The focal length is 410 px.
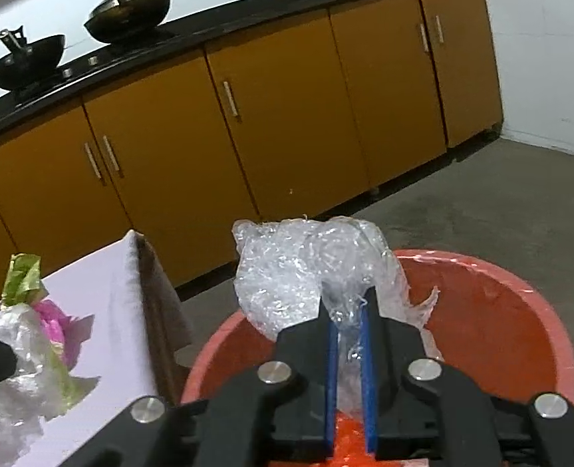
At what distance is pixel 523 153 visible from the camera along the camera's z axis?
1412 mm

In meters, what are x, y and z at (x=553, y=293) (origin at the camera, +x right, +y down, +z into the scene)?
(0.620, 0.158, 0.810)

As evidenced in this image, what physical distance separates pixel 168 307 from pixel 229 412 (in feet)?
1.86

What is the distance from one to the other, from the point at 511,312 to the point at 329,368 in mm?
256

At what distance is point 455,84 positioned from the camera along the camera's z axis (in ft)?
4.53

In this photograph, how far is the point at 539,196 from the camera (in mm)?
1147

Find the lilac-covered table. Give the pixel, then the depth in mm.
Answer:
(110, 311), 411 mm

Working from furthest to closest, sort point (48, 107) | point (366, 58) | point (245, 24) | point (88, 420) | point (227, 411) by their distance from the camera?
point (366, 58), point (245, 24), point (48, 107), point (88, 420), point (227, 411)

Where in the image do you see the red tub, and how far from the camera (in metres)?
(483,311), 0.312 metres

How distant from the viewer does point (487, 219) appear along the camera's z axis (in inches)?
45.22

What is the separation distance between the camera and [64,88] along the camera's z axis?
36.75 inches

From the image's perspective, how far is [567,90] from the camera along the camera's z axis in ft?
3.84

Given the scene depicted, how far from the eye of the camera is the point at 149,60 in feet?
3.29

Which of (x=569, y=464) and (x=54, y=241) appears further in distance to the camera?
(x=54, y=241)

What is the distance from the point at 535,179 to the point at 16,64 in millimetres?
1768

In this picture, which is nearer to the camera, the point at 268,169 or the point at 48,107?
the point at 48,107

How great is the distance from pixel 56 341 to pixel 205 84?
0.91 meters

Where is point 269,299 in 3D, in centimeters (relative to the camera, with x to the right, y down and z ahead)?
(-0.6, 2.1, 13.0)

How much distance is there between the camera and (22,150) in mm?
949
